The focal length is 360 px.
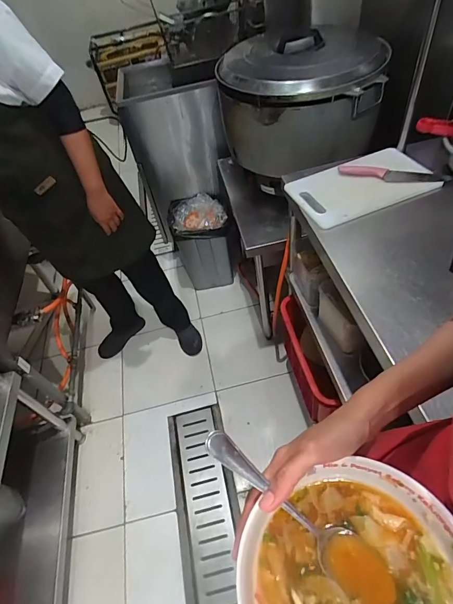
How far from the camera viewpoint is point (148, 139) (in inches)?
70.72

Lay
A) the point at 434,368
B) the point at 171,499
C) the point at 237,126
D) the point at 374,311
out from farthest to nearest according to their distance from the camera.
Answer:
1. the point at 171,499
2. the point at 237,126
3. the point at 374,311
4. the point at 434,368

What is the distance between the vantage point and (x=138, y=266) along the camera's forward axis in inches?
56.57

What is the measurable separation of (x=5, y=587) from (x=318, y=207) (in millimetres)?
1392

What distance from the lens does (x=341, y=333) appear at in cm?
97.1

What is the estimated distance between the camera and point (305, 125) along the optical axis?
1.064 metres

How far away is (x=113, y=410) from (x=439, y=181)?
143.3 cm

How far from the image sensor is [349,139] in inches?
44.95

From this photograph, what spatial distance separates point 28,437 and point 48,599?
0.500 metres

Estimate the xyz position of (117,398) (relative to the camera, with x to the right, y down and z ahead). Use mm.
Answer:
(-484, 429, 1605)

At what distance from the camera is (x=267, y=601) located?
281 mm

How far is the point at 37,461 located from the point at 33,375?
0.349m

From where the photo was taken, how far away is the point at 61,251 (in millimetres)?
1259

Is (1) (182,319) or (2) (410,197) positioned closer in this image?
(2) (410,197)

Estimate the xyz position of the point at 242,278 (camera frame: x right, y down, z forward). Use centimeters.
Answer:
(8.1, -11.4, 178.1)

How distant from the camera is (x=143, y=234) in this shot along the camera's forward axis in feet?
4.326

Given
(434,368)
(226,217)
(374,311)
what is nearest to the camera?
(434,368)

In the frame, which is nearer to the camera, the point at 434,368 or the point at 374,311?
the point at 434,368

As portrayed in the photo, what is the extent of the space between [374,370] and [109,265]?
3.275 feet

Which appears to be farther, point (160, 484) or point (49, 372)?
point (49, 372)

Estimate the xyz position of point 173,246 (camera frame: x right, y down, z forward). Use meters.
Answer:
(-0.317, -0.332, 2.148)

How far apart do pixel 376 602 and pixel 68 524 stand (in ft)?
4.358

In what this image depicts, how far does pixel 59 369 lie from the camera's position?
1.821 metres
